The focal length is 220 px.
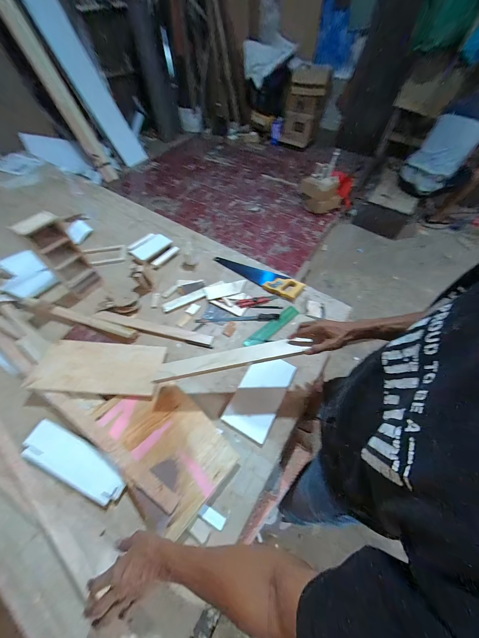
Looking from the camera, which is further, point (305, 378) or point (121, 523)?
point (305, 378)

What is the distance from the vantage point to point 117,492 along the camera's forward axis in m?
0.518

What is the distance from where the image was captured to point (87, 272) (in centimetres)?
83.1

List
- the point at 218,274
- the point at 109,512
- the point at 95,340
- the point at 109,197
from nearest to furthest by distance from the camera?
the point at 109,512, the point at 95,340, the point at 218,274, the point at 109,197

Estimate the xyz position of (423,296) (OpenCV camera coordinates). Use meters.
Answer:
(1.455, -0.181, 1.712)

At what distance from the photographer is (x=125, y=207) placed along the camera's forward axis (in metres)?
1.200

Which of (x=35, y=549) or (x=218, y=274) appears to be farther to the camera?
(x=218, y=274)

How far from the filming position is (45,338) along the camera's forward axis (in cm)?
74.6

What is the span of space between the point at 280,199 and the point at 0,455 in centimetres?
256.9

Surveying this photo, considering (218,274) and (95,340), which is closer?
(95,340)

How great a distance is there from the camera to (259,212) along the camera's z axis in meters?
2.150

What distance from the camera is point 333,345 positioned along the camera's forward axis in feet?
1.681

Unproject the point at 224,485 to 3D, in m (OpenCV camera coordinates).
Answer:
(-0.036, 0.405, 0.527)

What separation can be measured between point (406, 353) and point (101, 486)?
0.703 metres

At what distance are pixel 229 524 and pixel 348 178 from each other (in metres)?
2.673

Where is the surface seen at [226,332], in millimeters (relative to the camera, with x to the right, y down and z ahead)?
(-46, 49, 776)

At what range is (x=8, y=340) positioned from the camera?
0.737m

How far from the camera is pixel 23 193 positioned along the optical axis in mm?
1364

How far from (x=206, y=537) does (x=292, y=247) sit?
1.885 metres

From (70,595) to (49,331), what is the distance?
694 mm

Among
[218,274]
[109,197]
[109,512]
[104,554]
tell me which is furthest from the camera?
[109,197]

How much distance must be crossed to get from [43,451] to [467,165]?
3098 millimetres

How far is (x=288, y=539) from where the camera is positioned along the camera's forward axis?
983mm
